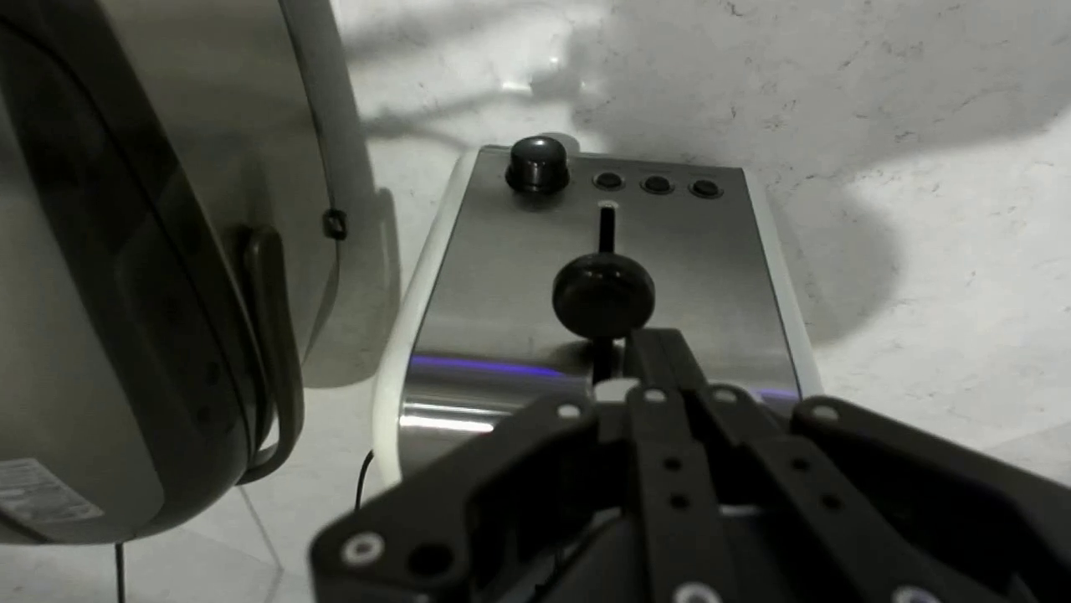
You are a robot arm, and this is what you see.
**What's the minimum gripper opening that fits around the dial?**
That'd be about 2.7 centimetres.

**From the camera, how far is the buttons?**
Around 28.3 centimetres.

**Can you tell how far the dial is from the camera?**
27.0 centimetres or so.

